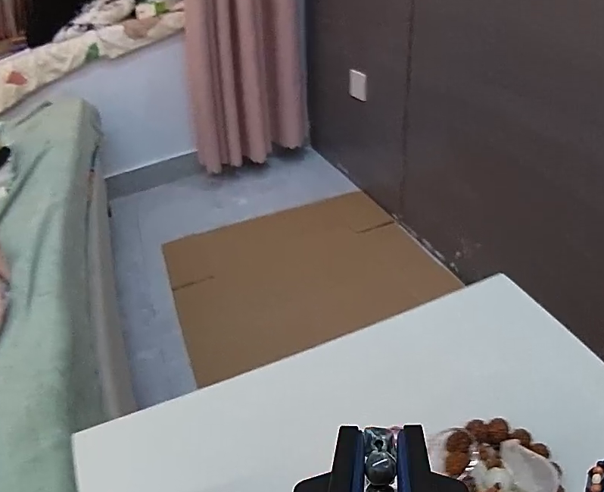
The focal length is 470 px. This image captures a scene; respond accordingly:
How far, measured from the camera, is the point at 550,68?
27.41 inches

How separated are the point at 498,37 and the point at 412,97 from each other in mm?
350

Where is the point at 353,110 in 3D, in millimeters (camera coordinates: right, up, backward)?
(153, 442, -1465)

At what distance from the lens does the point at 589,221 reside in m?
0.695

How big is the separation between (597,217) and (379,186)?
80.1 centimetres

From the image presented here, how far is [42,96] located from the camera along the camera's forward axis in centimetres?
140.7

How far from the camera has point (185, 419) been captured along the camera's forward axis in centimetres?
34.3

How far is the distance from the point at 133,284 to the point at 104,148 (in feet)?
2.135

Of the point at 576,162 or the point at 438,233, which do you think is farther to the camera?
the point at 438,233

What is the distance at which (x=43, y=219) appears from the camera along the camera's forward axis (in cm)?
67.6

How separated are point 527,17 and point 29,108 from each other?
152.8 cm

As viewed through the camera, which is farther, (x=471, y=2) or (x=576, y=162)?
(x=471, y=2)

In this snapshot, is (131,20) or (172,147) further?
(172,147)

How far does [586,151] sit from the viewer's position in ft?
2.204

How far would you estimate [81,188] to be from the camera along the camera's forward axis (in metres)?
0.931

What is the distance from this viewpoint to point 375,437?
0.106m

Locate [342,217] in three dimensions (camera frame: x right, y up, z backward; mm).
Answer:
(122, 86, -1425)

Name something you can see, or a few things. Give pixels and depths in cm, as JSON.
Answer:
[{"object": "white table", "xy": [238, 444], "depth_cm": 31.9}]
